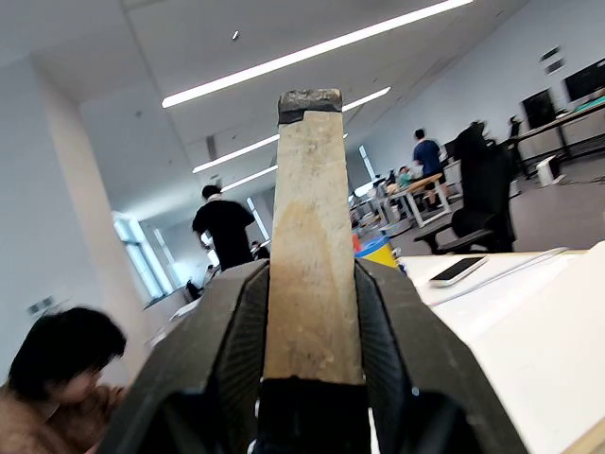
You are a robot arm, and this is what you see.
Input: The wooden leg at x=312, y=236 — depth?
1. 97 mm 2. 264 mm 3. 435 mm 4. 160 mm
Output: 1.
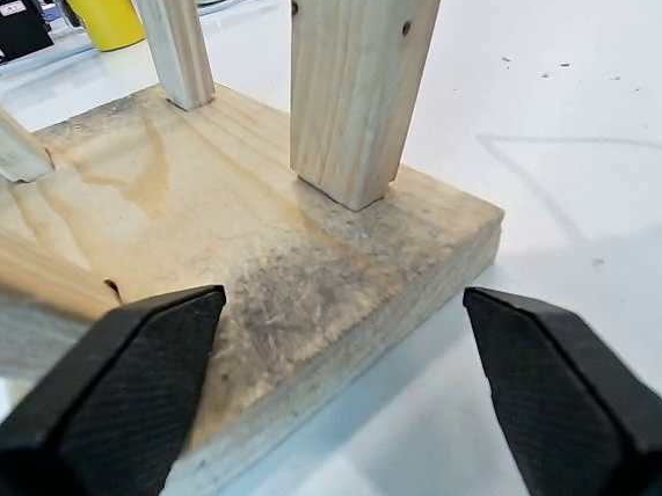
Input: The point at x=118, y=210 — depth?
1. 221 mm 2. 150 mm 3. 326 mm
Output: 2.
